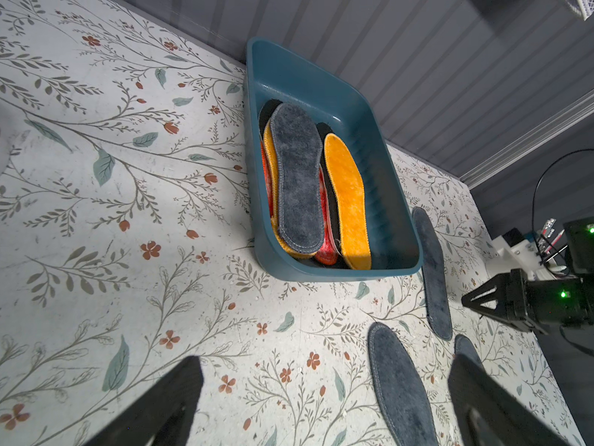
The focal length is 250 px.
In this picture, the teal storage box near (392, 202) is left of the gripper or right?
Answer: Right
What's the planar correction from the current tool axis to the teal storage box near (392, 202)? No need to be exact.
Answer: Right by 11 centimeters; down by 6 centimeters
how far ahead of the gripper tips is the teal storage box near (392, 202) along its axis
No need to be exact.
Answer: 31 centimeters
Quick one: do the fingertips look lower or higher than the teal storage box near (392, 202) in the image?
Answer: Lower
